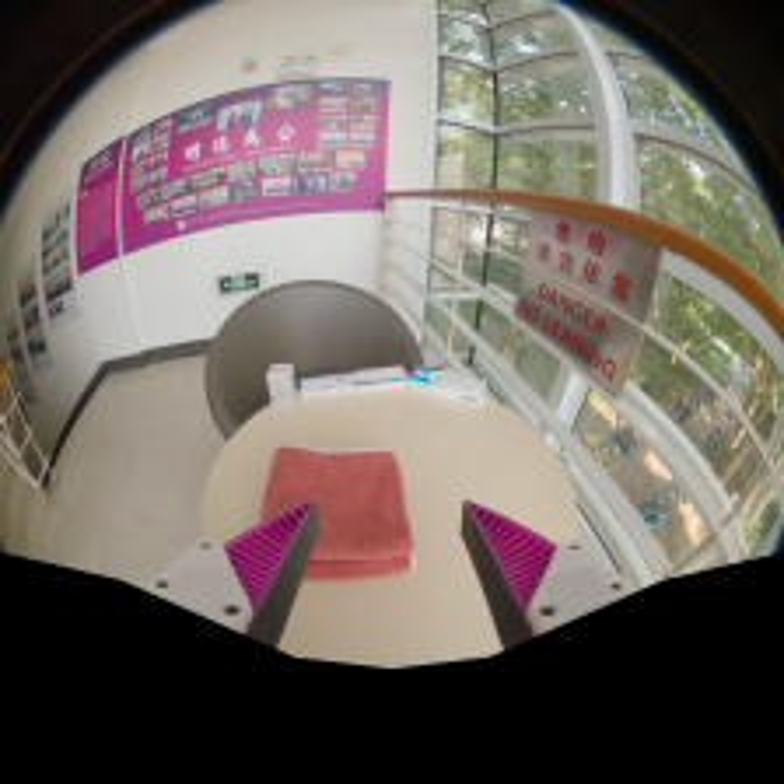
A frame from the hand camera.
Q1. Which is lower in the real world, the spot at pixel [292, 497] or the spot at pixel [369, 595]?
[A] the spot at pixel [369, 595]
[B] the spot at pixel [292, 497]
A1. A

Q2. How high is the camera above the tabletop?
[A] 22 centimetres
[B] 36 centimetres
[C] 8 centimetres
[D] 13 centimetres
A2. B

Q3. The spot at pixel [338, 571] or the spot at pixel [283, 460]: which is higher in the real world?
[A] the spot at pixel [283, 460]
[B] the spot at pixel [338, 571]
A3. A

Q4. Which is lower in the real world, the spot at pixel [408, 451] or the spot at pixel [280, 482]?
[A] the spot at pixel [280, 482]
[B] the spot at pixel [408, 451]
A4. B

